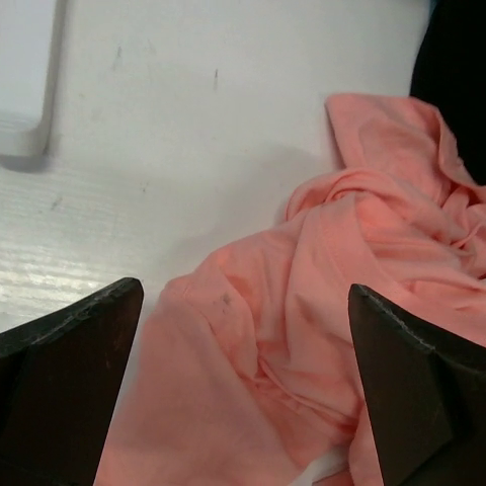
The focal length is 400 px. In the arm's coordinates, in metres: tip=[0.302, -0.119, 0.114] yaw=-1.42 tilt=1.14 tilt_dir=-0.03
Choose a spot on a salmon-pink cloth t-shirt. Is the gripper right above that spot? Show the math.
Salmon-pink cloth t-shirt: at (245, 390)
Where the gripper would land: (197, 304)
Gap right in the image: about 0.028 m
Gap up in the image: about -0.046 m
Image right, in the arm's axes = (cos(yaw), sin(yaw)) = (cos(-1.42), sin(-1.42)) = (0.150, -0.989)
Image up, in the arm's axes = (-sin(yaw), cos(yaw)) = (0.989, 0.150)
Move = gap right * image right + gap up * image up = 0.028 * (0.150, -0.989) + (-0.046) * (0.989, 0.150) = (-0.041, -0.035) m
Goal = tip + move = (0.302, -0.119) + (-0.041, -0.035) = (0.261, -0.154) m
Distance to move = sqrt((-0.041)^2 + (-0.035)^2) = 0.054 m
Lined up (within 0.02 m)? 0.054 >= 0.02, so no
